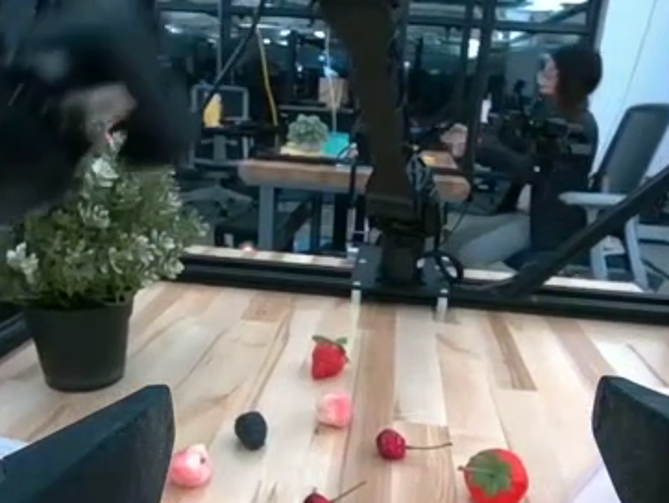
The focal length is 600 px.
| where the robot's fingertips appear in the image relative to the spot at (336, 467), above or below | above |
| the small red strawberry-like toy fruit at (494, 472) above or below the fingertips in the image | below |
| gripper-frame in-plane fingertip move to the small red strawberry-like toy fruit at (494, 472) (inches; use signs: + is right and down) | (3.9, 7.2) |
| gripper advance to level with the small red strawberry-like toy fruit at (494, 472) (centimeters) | 23.5 |
